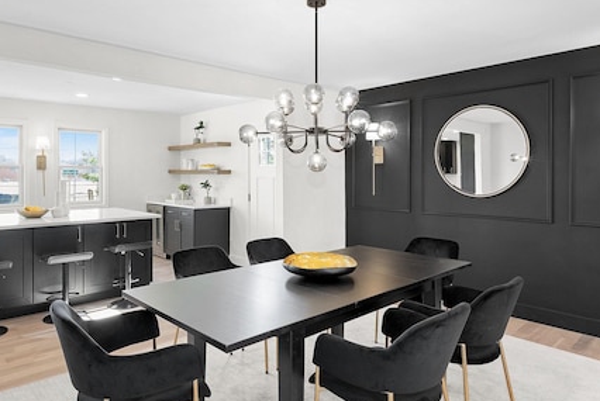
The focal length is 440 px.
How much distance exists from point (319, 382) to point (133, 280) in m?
3.50

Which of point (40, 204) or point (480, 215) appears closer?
point (480, 215)

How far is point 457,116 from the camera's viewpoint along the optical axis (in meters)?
4.61

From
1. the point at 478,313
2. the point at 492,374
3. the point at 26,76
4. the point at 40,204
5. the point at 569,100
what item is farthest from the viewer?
the point at 40,204

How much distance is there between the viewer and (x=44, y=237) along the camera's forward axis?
4.23 m

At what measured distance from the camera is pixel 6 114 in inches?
232

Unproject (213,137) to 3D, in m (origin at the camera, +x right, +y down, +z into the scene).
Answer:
(-1.40, -1.03, 7.00)

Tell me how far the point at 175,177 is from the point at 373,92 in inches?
159

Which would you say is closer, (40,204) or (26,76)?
(26,76)

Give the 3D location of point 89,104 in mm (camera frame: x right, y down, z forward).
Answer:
(-3237, -1475, 6550)

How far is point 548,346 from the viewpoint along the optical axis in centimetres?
363

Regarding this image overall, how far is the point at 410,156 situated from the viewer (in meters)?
5.03

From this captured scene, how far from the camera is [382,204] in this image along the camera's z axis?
5.35 meters

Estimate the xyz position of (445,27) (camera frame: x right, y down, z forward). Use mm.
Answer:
(1058, -1266, 3176)

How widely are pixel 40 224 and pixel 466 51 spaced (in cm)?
420

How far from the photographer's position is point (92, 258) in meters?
4.49

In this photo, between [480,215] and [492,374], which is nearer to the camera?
[492,374]

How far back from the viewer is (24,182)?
20.2 feet

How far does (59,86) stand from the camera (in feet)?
16.8

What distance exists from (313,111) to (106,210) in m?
3.57

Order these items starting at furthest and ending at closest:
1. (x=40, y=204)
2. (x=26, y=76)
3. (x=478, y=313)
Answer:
(x=40, y=204) > (x=26, y=76) > (x=478, y=313)

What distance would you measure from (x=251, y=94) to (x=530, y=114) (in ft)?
8.94

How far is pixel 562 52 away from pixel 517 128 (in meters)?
0.74
